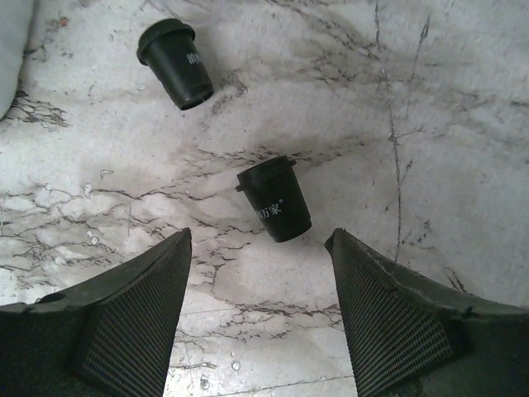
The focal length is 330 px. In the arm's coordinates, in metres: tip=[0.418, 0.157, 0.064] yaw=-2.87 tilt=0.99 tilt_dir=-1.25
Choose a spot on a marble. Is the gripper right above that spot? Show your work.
Marble: pixel (395, 99)
Spot straight below the gripper: (263, 239)
Error right in the image ≈ 0.083 m
Error up in the image ≈ 0.085 m
Image right, in the arm's axes = (cos(yaw), sin(yaw)) = (cos(-2.87), sin(-2.87)) = (-0.963, -0.268)
Image up, in the arm's axes = (-sin(yaw), cos(yaw)) = (0.268, -0.963)
Move = error right · image right + error up · image up = 0.083 · (-0.963, -0.268) + 0.085 · (0.268, -0.963) = (-0.057, -0.104) m
Goal = tip + move = (0.418, 0.157) + (-0.057, -0.104) = (0.361, 0.053) m
Distance to move = √((-0.057)² + (-0.104)²) = 0.119 m
Lined up (within 0.02 m)? 0.119 ≥ 0.02, so no
